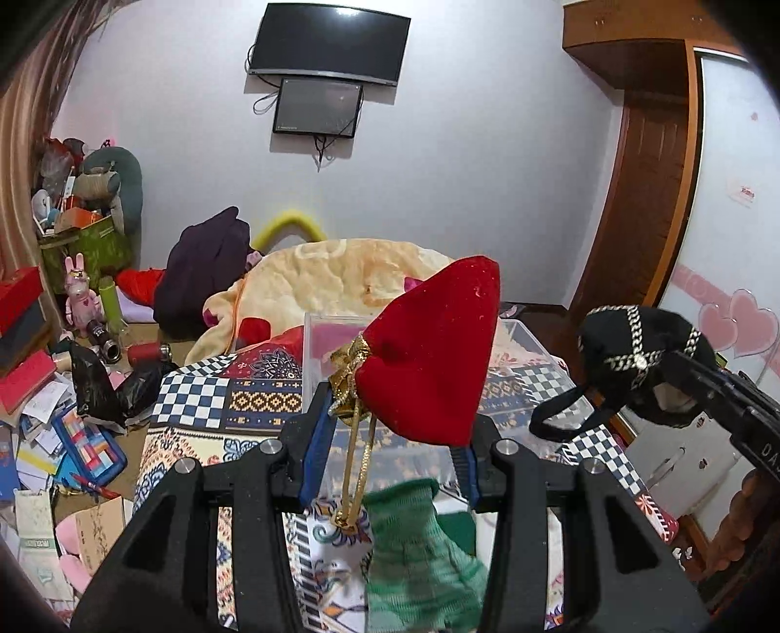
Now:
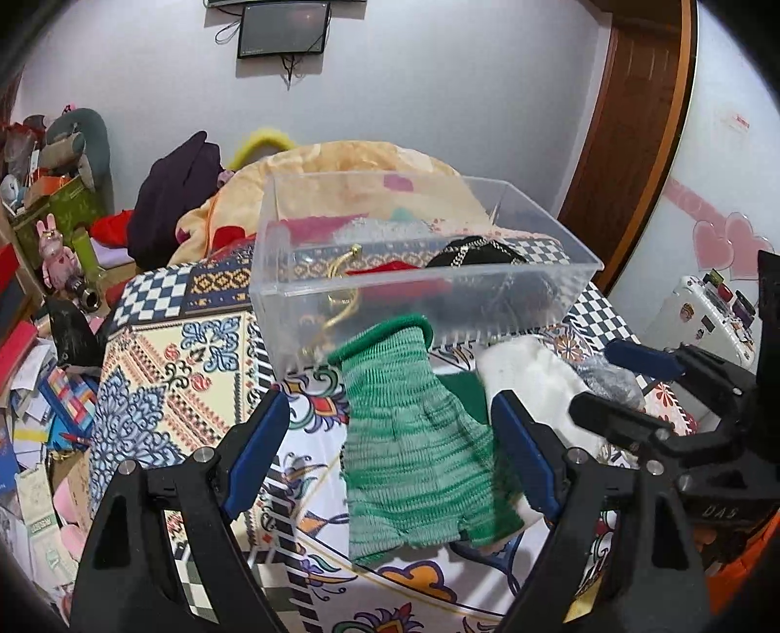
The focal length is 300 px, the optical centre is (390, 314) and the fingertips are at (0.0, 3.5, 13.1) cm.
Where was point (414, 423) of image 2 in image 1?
[419, 556]
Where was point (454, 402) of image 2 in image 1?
[449, 543]
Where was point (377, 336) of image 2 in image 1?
[396, 491]
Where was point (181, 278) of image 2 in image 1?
[219, 390]
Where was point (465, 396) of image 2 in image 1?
[459, 533]
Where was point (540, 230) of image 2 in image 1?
[547, 353]
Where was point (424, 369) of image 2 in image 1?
[430, 520]
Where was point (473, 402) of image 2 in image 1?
[465, 538]
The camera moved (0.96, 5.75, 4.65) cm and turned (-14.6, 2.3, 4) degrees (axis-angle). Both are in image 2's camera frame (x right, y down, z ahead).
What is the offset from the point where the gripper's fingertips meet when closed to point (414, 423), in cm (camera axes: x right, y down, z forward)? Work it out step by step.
In image 1: (419, 556)
Lens distortion: too large to triangulate
Estimated depth ≈ 11.4 cm
Right of the camera ≈ 1.0 cm
Down from the camera ≈ 4.4 cm
From the fingertips = (right, down, depth) - fingertips = (1.0, 4.4, 11.4) - (0.0, 3.5, 13.1) = (1.0, 0.9, -1.7) cm
Between the fingers? yes
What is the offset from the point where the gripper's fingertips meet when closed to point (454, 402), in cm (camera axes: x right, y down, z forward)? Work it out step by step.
In image 1: (449, 543)
Lens distortion: too large to triangulate
Estimated depth ≈ 11.8 cm
Right of the camera ≈ 2.6 cm
Down from the camera ≈ 3.6 cm
From the fingertips = (right, down, depth) - fingertips = (2.6, 3.6, 11.8) - (0.0, 3.5, 13.1) = (2.6, 0.1, -1.3) cm
Between the fingers? maybe
